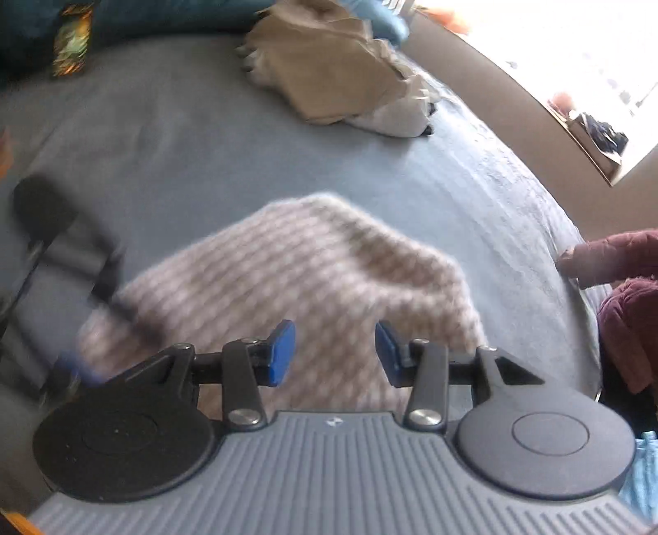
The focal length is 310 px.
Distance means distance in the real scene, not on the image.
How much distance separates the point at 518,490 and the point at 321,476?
0.113 ft

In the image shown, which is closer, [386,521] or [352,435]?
[386,521]

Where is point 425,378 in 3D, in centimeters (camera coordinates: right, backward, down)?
(2.5, -7.7, 2.8)

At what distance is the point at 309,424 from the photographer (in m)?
0.059

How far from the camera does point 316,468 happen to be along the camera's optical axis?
0.046 meters

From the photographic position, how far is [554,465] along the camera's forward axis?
0.123ft

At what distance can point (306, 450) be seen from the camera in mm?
50

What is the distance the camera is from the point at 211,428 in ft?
0.174

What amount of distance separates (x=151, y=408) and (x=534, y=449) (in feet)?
0.265

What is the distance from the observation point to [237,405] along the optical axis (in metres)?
0.063

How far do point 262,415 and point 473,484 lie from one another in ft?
0.148

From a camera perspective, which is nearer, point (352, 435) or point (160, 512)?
point (160, 512)

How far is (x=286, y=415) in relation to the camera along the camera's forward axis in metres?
0.062

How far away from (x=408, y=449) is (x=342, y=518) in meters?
0.020

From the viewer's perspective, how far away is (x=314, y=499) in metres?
0.039

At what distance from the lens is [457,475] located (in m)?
0.042

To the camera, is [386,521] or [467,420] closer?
[386,521]

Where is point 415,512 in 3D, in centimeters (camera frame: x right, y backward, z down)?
(1.3, -3.6, 3.7)

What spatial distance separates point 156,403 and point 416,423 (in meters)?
0.058

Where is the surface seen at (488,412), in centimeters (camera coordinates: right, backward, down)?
(3.4, -5.6, 3.0)
